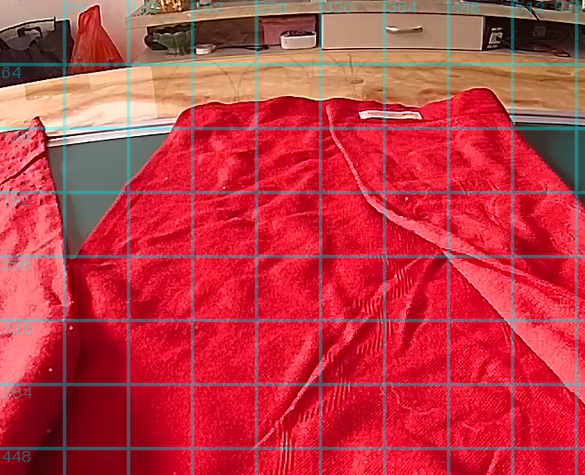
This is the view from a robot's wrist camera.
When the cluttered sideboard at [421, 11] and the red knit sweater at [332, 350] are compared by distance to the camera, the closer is the red knit sweater.
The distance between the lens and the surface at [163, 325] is 224mm.
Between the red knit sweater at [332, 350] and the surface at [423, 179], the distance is 145mm.
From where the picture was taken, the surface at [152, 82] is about 623mm away.
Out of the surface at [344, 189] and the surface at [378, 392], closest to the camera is the surface at [378, 392].
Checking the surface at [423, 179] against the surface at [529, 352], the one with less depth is the surface at [529, 352].
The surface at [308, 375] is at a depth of 200mm.
